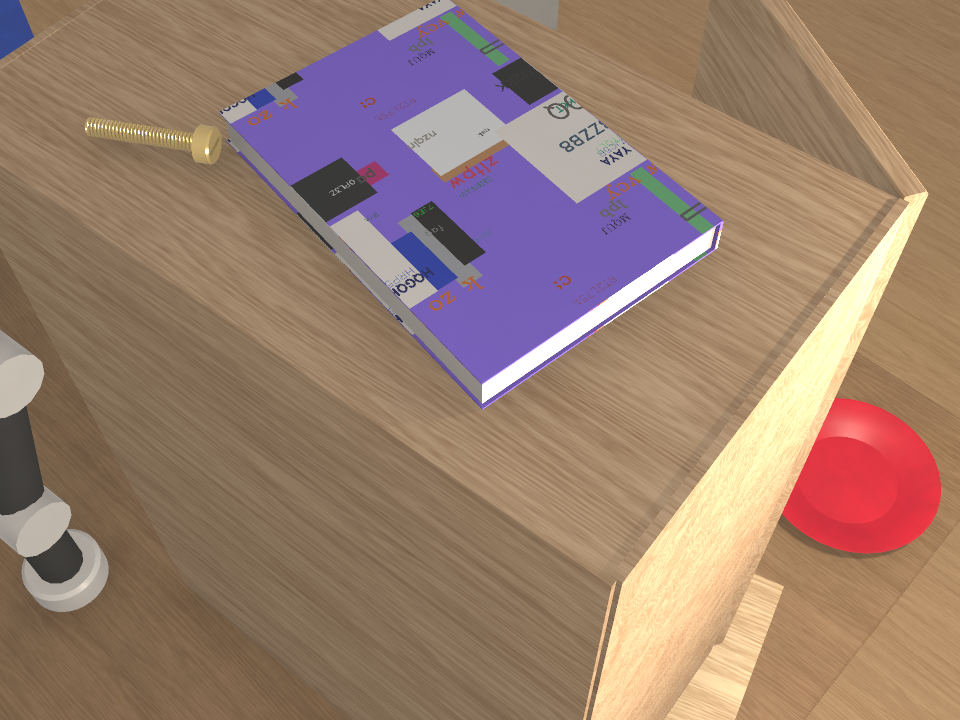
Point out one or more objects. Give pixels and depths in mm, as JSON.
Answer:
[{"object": "bolt", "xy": [194, 142], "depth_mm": 564}]

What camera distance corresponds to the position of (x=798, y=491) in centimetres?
115.5

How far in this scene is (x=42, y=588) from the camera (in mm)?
1071

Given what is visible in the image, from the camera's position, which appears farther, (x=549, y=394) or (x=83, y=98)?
(x=83, y=98)

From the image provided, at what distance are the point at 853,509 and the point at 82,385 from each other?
753 millimetres

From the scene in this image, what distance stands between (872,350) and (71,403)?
4.563ft

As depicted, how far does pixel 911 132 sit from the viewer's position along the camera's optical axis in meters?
2.331

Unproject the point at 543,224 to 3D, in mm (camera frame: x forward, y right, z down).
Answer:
(526, 29, -63)

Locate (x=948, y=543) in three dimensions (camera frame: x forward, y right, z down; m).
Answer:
(1.809, 0.746, 0.292)

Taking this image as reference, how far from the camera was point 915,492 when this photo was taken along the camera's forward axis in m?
1.148

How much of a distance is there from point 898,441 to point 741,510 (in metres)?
0.595

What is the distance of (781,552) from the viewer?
1.123m

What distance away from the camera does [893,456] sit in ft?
3.858

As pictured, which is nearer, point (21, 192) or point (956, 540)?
point (21, 192)

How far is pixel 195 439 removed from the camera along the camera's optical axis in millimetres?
703

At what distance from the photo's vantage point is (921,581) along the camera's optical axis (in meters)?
1.772

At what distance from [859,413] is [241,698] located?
687mm

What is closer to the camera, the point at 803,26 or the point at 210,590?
the point at 803,26
